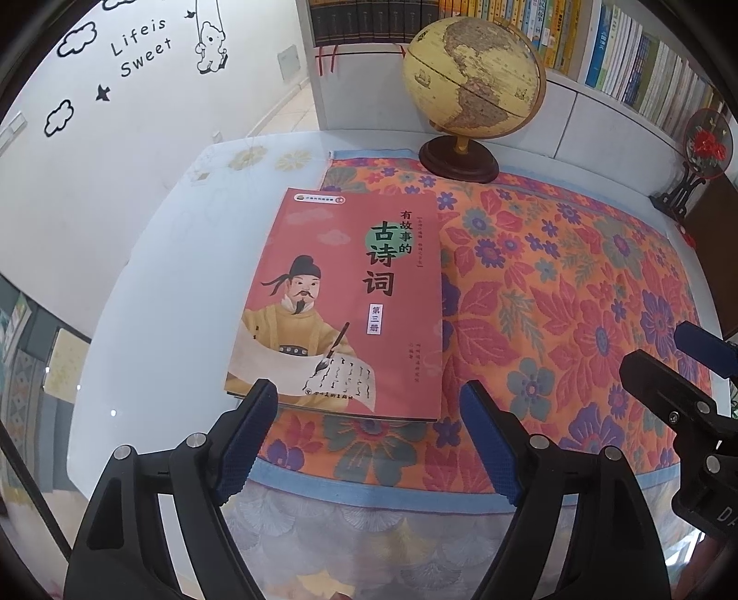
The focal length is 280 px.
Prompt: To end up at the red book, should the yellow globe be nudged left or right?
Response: left

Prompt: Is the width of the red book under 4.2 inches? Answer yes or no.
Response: no

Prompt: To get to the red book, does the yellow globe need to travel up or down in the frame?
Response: down

